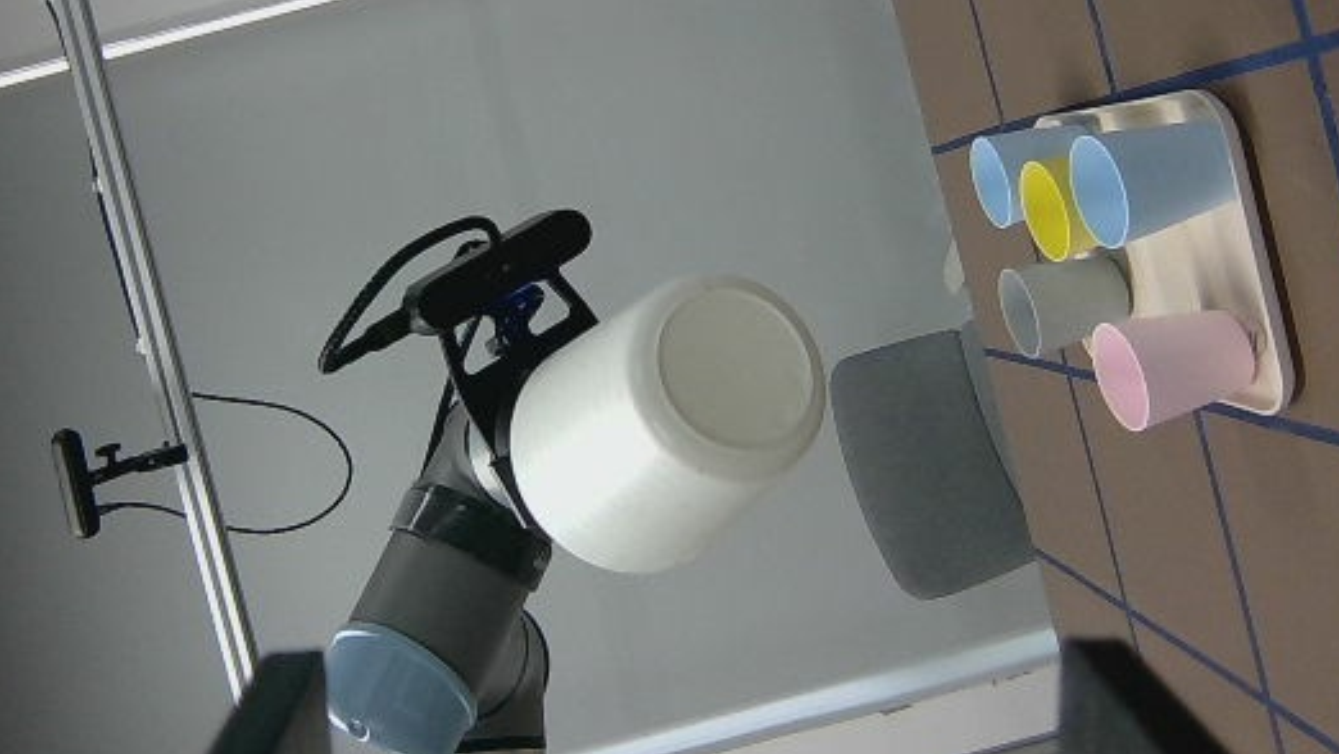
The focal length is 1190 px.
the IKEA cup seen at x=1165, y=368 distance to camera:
78.9 centimeters
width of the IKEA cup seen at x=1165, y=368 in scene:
6.5 centimeters
